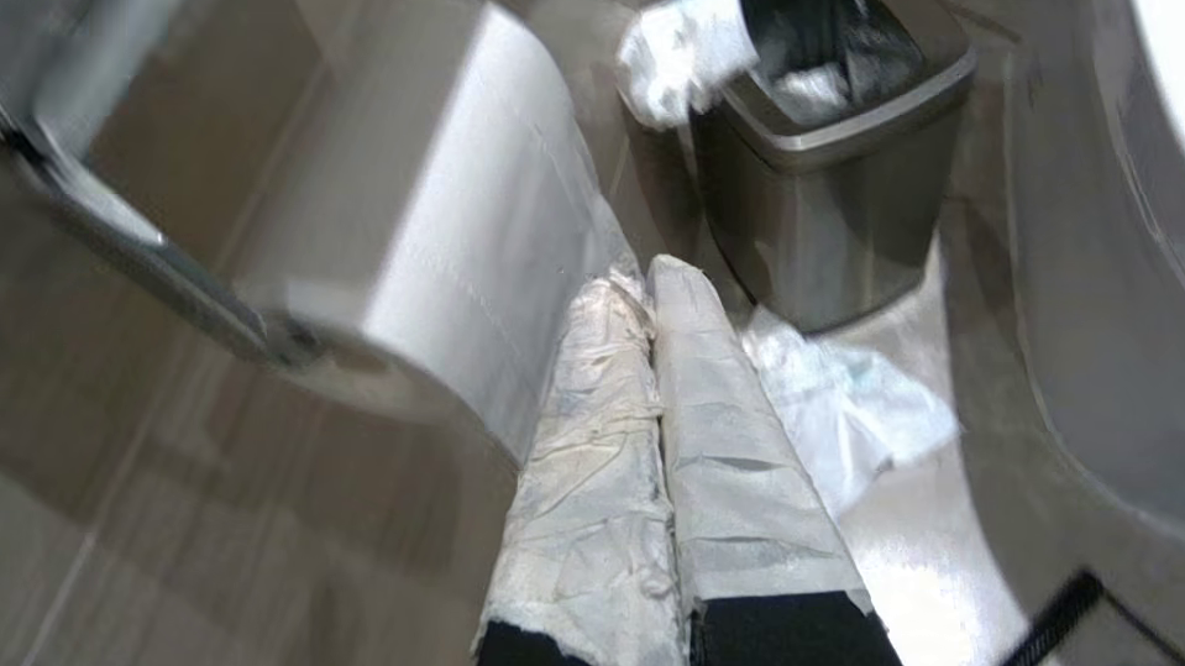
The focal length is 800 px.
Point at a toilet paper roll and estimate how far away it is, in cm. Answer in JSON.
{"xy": [429, 250], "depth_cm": 19.7}
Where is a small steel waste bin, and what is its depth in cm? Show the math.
Position in the image: (824, 139)
Endpoints: (693, 132), (960, 114)
Size in pixels = sqrt((960 - 693)^2 + (132 - 114)^2) = 268 px
True size ≈ 20.8 cm
Distance from the camera = focal length * true size / size in pixels = 800 * 20.8 / 268 = 62.1 cm
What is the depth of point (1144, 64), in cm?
40.8
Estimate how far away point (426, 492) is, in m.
0.396
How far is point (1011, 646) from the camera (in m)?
0.650
